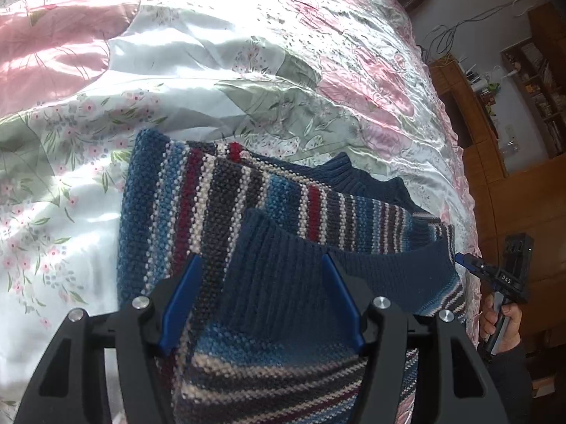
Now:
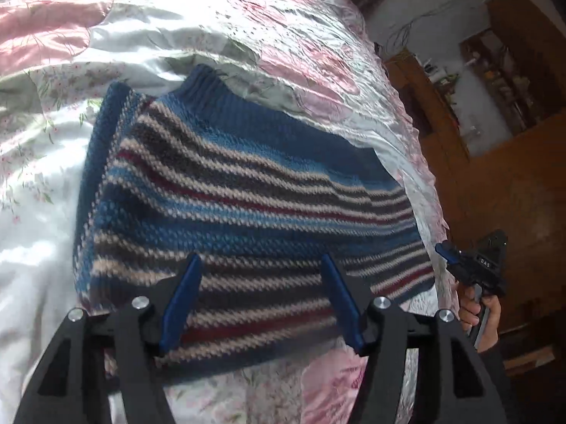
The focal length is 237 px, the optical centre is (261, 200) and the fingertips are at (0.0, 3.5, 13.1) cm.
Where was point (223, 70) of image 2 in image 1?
[288, 97]
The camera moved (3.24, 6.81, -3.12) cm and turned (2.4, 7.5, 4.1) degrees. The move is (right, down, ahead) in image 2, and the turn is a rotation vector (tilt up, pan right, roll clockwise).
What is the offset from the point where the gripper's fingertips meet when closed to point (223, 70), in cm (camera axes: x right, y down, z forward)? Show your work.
In image 1: (288, 97)
Lens distortion: too large to triangulate
Estimated depth ~ 25.0 cm
Right of the camera ~ -4.5 cm
Down from the camera ~ -15.6 cm
Offset = (right, down, depth) - fingertips = (-4.5, -15.6, 25.0) - (0.0, 3.5, 13.1) = (-4.5, -19.1, 11.9) cm
Between the fingers? no
